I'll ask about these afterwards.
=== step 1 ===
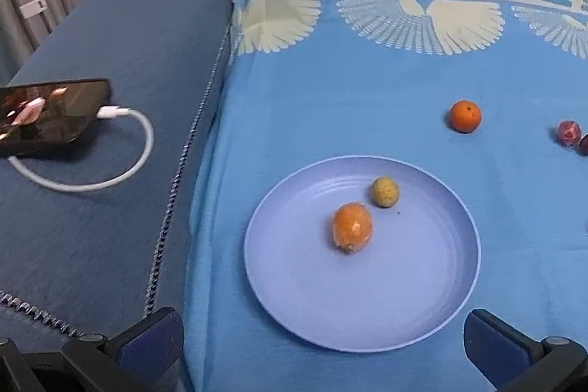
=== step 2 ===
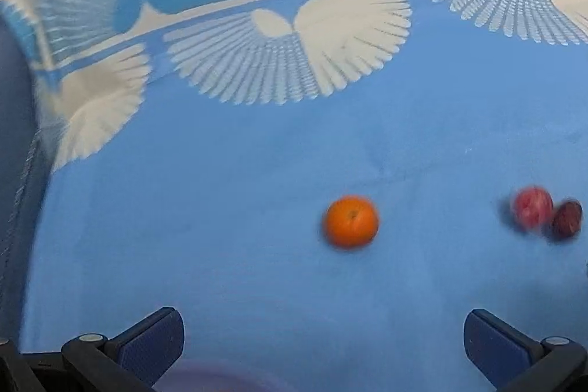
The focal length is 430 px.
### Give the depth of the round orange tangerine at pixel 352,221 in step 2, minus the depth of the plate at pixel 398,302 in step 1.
-0.052 m.

